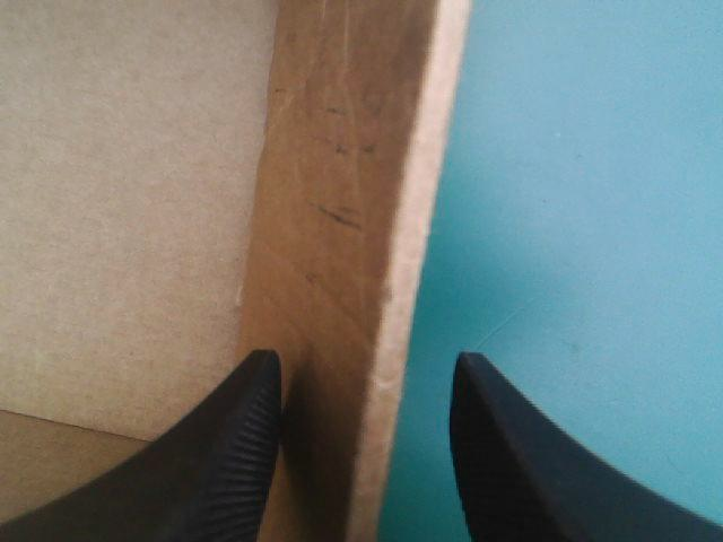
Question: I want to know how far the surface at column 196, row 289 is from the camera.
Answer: Somewhere near 197 mm.

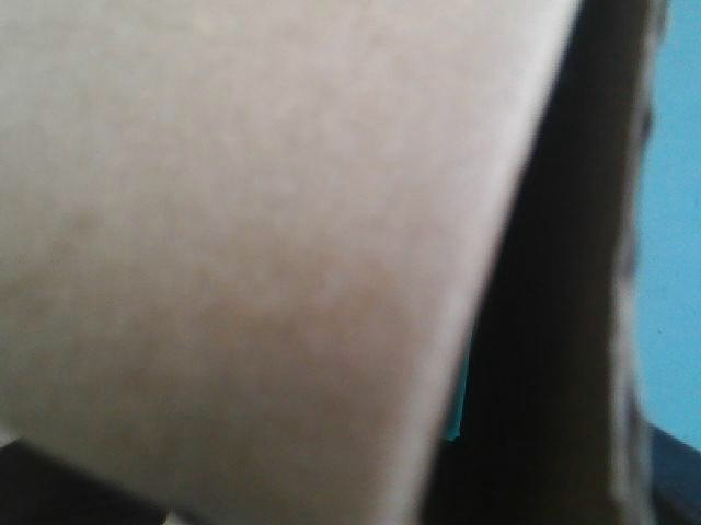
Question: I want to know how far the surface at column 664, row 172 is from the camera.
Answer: Somewhere near 216 mm.

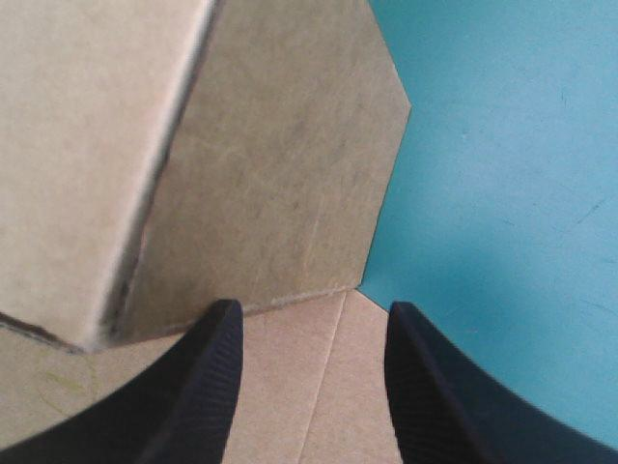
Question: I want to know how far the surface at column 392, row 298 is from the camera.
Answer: Somewhere near 244 mm.

